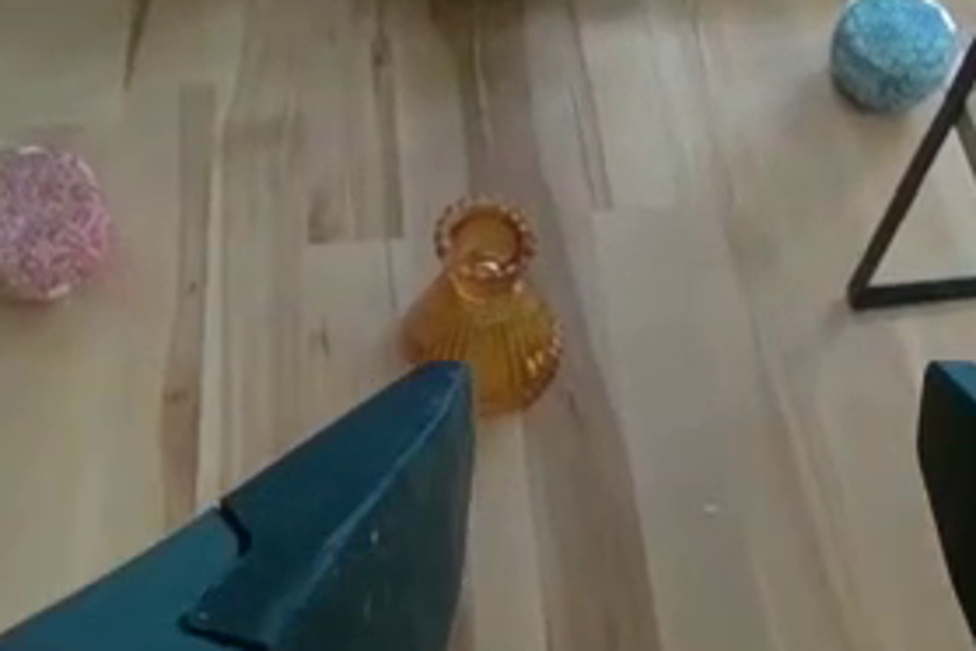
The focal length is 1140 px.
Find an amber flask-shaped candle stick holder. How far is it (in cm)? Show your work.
Location: (484, 323)
Edges: (427, 287), (556, 332)
Size in the image = sqrt((556 - 427)**2 + (332 - 287)**2) = 137 px
Actual size ~ 5.8 cm
Distance from the camera = focal length * actual size / size in the image = 1140 * 5.8 / 137 = 48.3 cm
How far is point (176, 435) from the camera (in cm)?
46.2
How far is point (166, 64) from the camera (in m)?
0.563
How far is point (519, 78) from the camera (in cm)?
58.3
